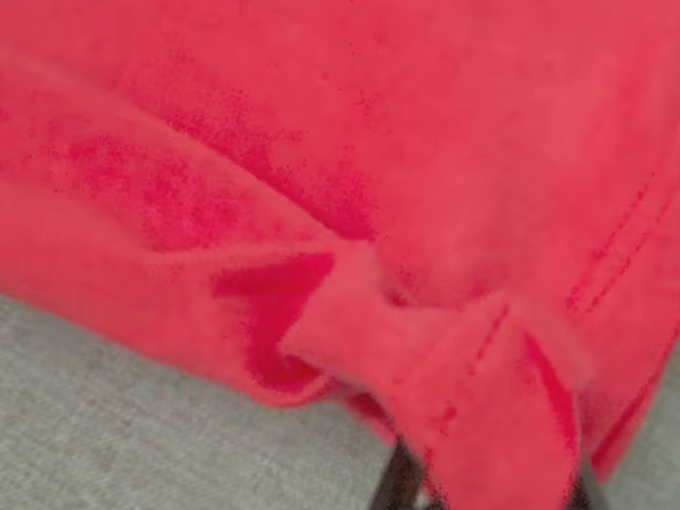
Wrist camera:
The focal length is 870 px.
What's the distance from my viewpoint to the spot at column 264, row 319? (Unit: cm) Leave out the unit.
14.6

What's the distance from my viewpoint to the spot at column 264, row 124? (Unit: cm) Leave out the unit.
17.1

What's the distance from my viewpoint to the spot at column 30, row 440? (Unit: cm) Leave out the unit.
15.7

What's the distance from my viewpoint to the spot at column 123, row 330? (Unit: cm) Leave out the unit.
15.8

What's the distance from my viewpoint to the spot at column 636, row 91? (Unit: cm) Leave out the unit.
16.4

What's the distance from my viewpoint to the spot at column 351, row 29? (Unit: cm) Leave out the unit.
17.9

